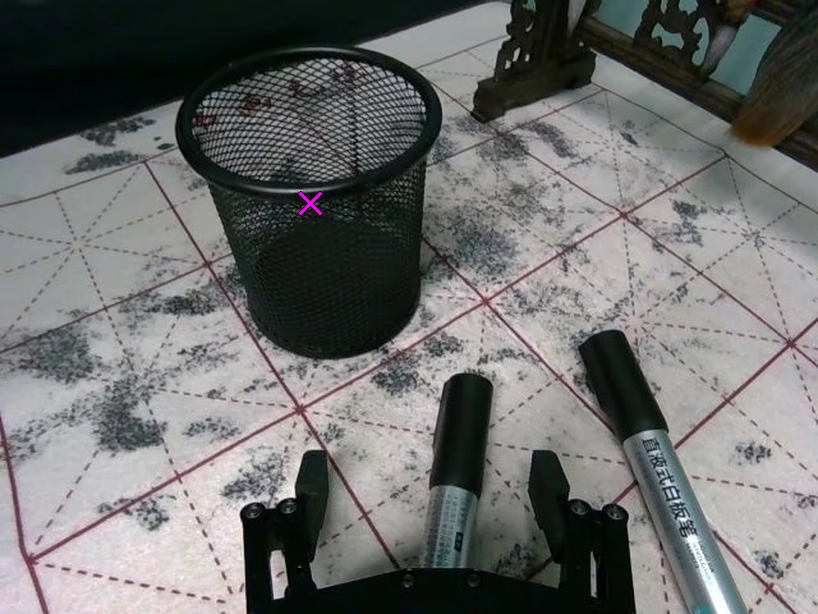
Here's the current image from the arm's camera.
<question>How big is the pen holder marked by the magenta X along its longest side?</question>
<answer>12.7 cm</answer>
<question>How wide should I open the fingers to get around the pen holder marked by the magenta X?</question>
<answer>7.9 cm</answer>
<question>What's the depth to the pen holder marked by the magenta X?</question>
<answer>15.2 cm</answer>
